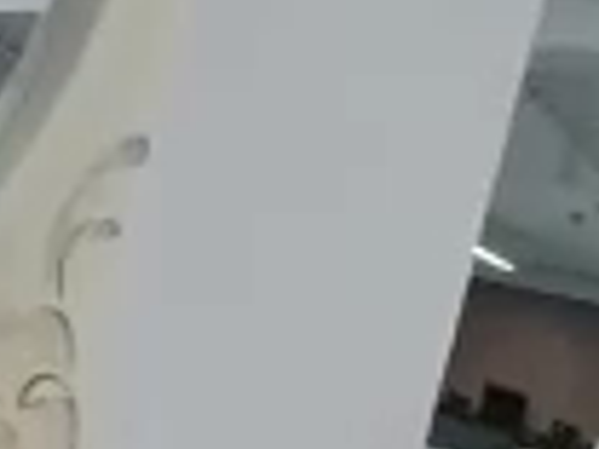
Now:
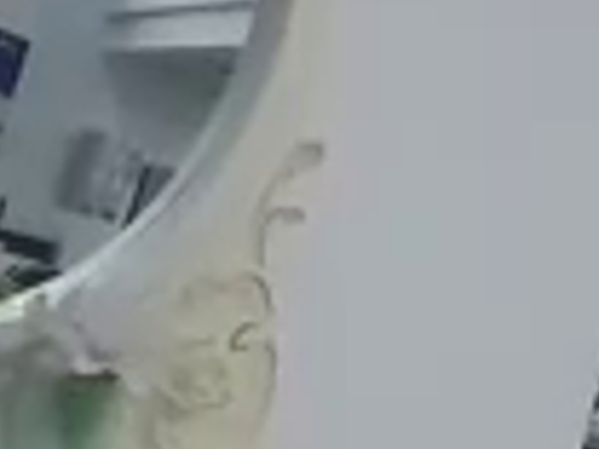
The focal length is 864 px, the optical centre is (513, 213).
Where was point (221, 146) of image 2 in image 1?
[15, 134]
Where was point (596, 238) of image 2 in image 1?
[435, 257]
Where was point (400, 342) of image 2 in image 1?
[223, 386]
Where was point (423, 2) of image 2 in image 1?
out of view
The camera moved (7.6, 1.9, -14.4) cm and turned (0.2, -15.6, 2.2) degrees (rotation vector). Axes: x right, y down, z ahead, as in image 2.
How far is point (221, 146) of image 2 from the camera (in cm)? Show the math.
In image 1: (15, 134)
Lens distortion: too large to triangulate
Depth ≈ 69.6 cm
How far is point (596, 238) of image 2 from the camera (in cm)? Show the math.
In image 1: (435, 257)
Lens distortion: small
Corrected for the turn = (435, 257) rotated by (-0.2, 15.6, -2.2) degrees = (674, 259)
Shift in x = 674 − 596 = 78 px
Pixels from centre = 674 − 513 = 161 px
Depth = (focal length × move right − pixels from centre × move ahead) / shift = (864 × 7.6 − 161 × (-14.4)) / 78 = (6566.4 − (-2318.4)) / 78 = 8884.8 / 78 = 113.9 cm
